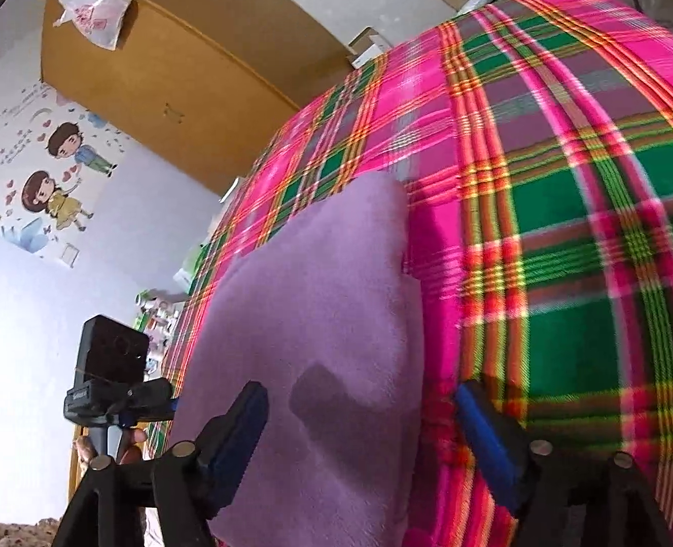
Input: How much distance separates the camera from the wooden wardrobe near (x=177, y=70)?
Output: 83.5 cm
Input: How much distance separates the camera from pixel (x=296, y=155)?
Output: 45.6 cm
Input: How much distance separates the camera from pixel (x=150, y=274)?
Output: 131.8 cm
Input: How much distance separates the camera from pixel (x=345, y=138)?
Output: 34.5 cm
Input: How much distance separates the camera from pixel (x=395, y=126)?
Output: 27.1 cm
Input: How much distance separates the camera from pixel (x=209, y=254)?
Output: 54.9 cm
